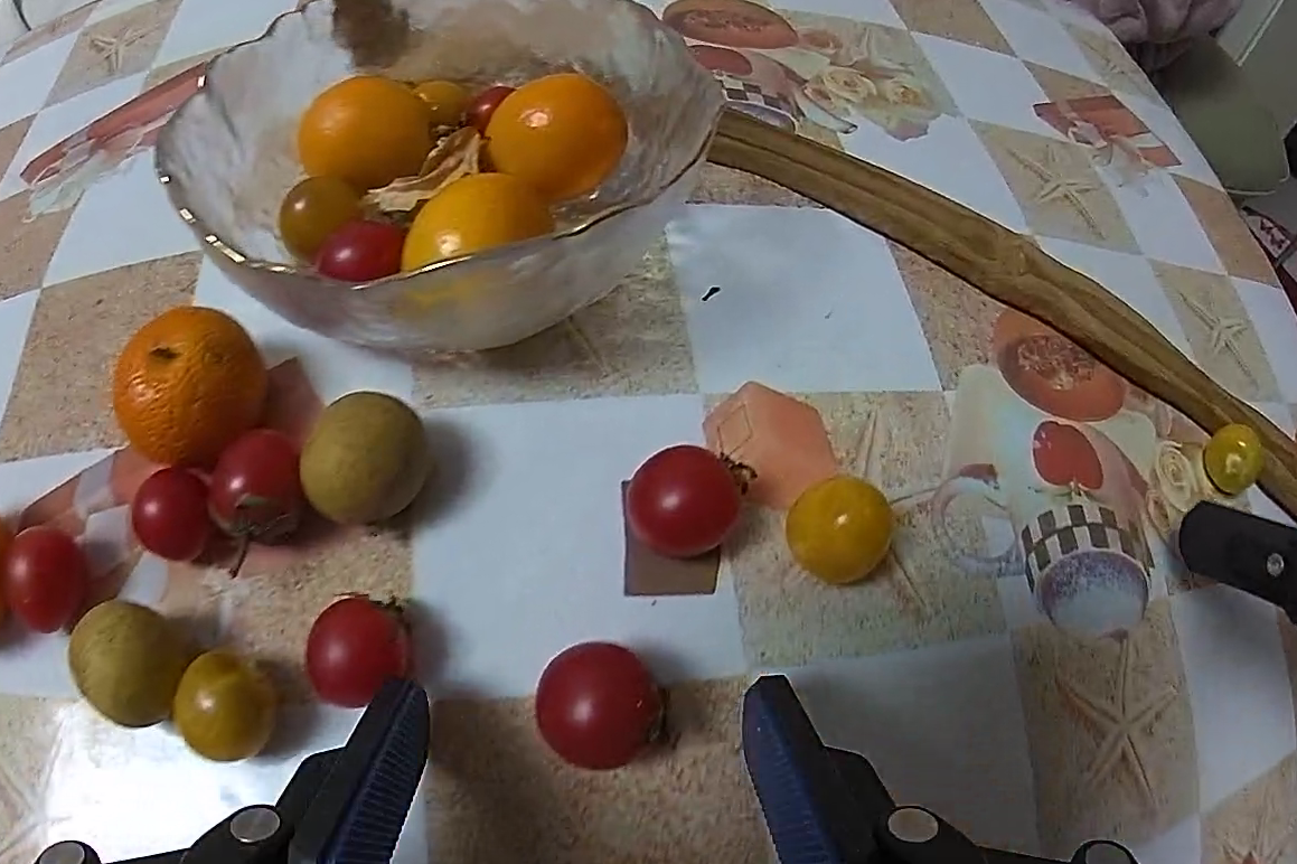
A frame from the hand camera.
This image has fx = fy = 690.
The real-world width of the red tomato is close to 0.022m.
The photo places the red tomato at a depth of 0.111m.
The camera sees the table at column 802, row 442 at a depth of 0.152m.
